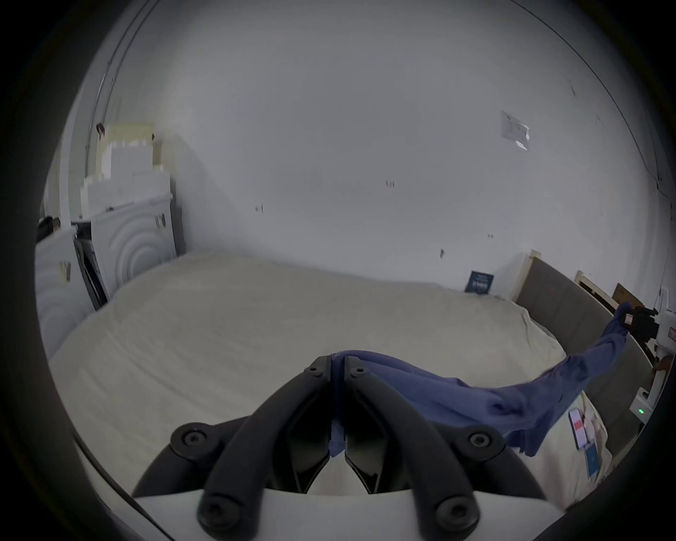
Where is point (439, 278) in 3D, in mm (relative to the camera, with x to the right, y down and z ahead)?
(550, 38, 999)

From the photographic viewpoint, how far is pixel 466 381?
0.433 m

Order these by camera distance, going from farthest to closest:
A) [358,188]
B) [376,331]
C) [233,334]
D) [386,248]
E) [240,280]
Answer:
1. [386,248]
2. [358,188]
3. [240,280]
4. [376,331]
5. [233,334]

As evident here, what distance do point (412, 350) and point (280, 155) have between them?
99.5 centimetres

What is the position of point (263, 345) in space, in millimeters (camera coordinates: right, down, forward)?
(-207, 203, 498)

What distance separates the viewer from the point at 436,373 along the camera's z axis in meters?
0.469

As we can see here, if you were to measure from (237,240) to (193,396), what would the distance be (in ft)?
2.991

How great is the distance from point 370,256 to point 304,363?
2.178 ft

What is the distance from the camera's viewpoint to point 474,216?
0.843 metres

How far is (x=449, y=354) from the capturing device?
0.534 m

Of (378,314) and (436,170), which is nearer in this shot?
(378,314)

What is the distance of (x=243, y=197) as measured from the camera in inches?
37.38

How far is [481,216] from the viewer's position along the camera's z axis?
0.836m

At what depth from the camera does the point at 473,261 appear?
3.078ft

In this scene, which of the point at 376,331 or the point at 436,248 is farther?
the point at 436,248

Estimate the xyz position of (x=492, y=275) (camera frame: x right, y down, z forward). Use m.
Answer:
(0.903, 0.024, 0.948)

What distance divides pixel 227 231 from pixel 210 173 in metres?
0.372

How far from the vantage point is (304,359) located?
1.574ft

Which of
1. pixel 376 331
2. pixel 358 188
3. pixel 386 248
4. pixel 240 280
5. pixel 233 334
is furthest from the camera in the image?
pixel 386 248

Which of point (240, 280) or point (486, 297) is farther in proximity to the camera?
point (486, 297)

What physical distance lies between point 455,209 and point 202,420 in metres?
1.200

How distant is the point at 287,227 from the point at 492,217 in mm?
1087

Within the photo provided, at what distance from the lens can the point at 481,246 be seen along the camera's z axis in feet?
2.943
